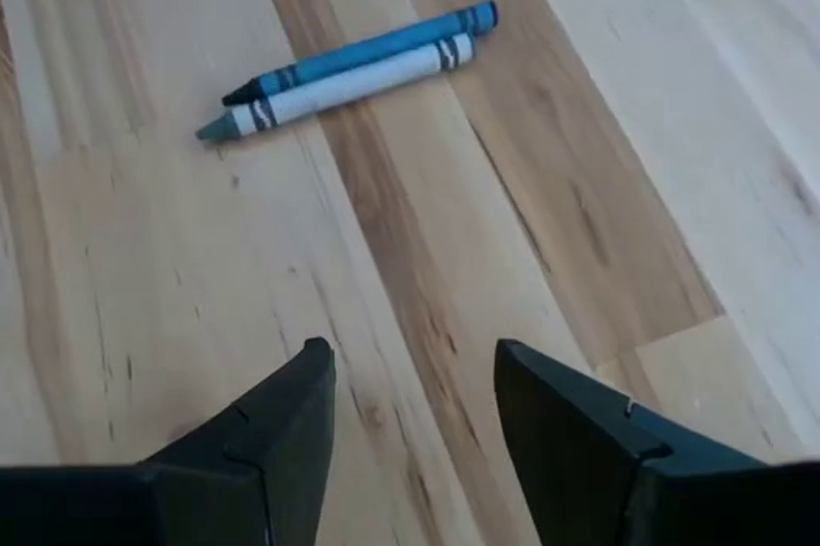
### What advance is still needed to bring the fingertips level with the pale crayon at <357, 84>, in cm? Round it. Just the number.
7

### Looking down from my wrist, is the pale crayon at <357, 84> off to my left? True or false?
true

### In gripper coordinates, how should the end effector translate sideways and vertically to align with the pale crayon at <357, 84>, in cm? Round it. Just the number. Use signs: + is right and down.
-2, -6

